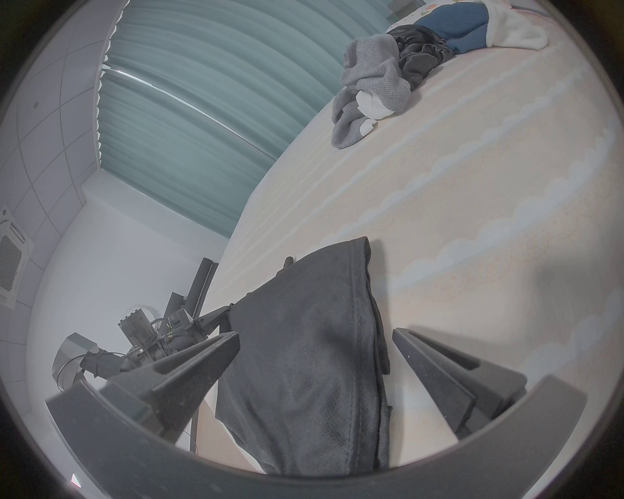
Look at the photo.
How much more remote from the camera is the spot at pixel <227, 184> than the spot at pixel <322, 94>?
Roughly 72.6 centimetres.

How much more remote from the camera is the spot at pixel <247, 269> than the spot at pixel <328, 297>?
Roughly 29.0 centimetres.

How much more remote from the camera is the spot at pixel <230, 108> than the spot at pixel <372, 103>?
Roughly 86.4 centimetres.

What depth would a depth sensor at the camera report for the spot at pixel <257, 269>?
Roughly 35.4 centimetres.

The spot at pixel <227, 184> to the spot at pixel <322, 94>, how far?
Roughly 135.7 centimetres.

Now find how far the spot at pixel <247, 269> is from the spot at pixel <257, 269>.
Roughly 8.4 centimetres.

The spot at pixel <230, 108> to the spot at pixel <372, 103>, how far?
Roughly 151.2 centimetres.

